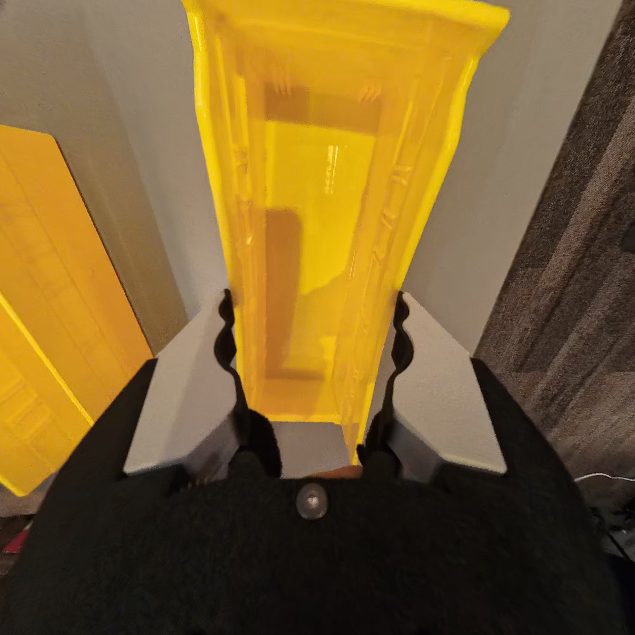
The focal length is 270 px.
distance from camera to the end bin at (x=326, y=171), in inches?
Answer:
I'd say 7.7 in.
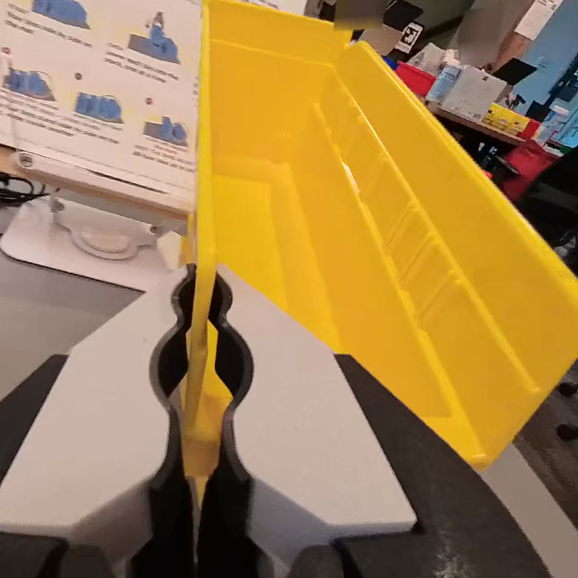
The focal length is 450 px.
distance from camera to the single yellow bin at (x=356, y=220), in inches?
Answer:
I'd say 10.5 in.
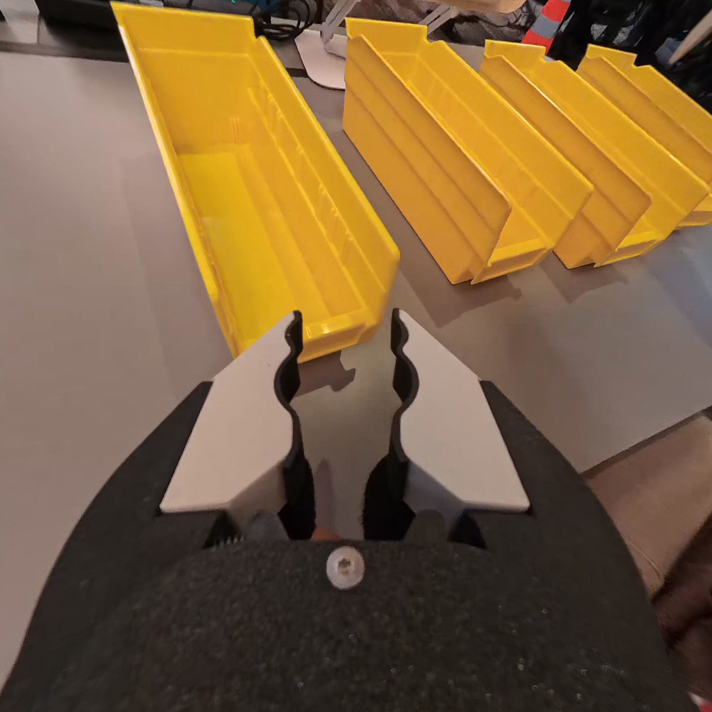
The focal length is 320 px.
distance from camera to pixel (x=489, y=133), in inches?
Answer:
I'd say 12.7 in.
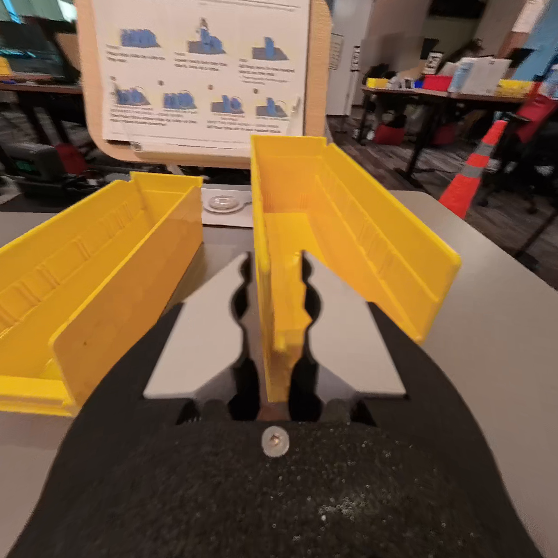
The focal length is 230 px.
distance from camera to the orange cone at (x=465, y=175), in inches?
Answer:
I'd say 57.4 in.
